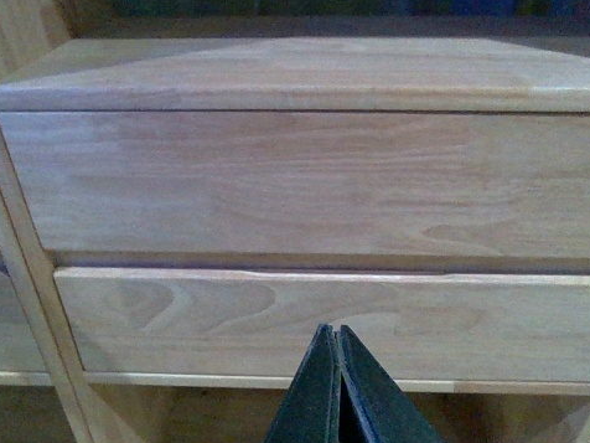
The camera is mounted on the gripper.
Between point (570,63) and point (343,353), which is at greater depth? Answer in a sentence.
Point (570,63) is the farther one.
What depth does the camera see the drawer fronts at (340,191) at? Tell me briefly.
40.4 cm.
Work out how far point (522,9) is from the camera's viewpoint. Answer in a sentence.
I'd say 72.0 cm.
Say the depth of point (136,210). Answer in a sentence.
The depth is 42.0 cm.
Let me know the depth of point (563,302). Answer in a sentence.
I'd say 46.1 cm.
